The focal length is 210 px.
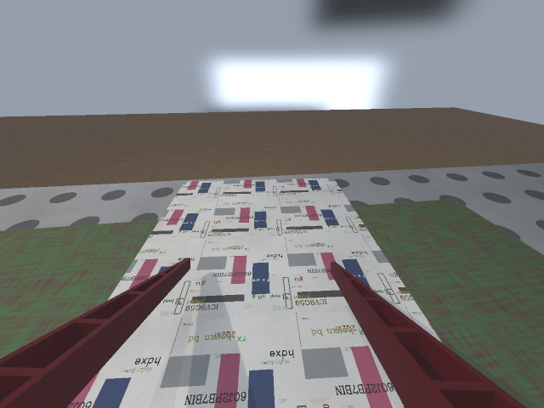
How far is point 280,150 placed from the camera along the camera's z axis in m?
2.313

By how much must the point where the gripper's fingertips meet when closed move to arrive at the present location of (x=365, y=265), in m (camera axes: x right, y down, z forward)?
(0.084, 0.005, 0.018)

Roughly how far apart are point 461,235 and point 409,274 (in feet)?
0.279

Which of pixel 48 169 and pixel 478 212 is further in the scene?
pixel 48 169

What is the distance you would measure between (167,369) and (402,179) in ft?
1.079

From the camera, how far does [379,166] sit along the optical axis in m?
1.936

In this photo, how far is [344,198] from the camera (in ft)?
0.848

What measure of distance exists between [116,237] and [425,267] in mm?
271

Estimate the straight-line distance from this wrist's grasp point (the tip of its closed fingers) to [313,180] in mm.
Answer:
177

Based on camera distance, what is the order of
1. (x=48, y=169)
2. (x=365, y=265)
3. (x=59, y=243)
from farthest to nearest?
(x=48, y=169), (x=59, y=243), (x=365, y=265)

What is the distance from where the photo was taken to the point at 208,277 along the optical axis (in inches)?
6.38

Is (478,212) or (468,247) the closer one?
(468,247)

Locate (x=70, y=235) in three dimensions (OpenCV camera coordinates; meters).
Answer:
(-0.192, 0.030, 0.203)

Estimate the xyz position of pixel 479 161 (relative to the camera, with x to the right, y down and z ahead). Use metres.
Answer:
(1.982, -0.409, 2.034)

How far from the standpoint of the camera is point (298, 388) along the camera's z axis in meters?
0.106

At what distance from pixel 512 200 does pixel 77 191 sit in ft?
1.770

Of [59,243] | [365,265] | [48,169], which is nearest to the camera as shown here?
[365,265]

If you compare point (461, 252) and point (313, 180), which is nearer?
point (461, 252)

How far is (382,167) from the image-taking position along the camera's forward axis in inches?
74.93

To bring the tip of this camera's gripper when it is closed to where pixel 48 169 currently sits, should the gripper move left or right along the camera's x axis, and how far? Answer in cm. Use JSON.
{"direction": "left", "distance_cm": 196.4}

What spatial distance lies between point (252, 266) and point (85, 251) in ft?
0.486

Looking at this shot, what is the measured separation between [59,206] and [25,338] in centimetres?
17.5

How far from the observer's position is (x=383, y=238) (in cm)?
19.9

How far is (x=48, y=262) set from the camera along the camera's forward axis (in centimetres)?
17.5

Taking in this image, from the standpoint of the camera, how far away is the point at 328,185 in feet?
0.939

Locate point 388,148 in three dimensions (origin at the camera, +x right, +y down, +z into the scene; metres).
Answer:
(1.280, -0.614, 2.354)
